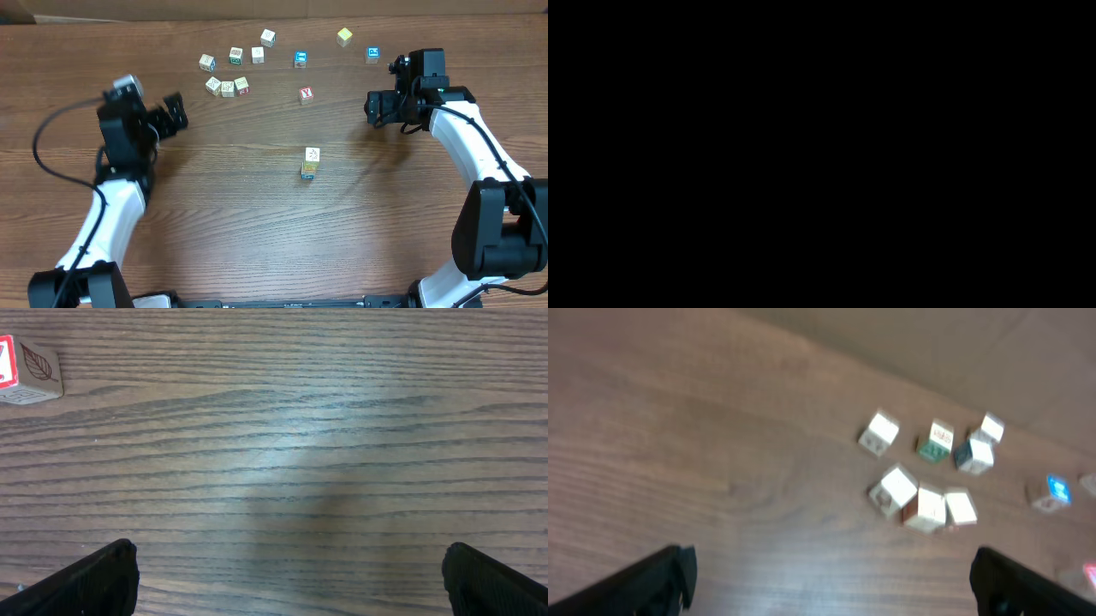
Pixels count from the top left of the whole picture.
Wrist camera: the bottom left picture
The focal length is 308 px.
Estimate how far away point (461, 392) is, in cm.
17.8
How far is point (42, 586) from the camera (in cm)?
6.3
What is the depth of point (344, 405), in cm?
18.3
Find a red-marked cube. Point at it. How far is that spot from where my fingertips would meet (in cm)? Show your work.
Where the fingertips would meet: pixel (296, 557), depth ~ 9.5 cm
Red-marked cube: pixel (25, 368), depth ~ 17.3 cm
Forward = object depth - fingertip depth = 17.3 - 9.5 = 7.8 cm
Right of the fingertips ~ -15.5 cm
Down from the fingertips ~ -7.8 cm
Straight-line distance = sqrt(forward**2 + right**2 + down**2) = sqrt(7.8**2 + (-15.5)**2 + (-7.8)**2) = 19.0 cm
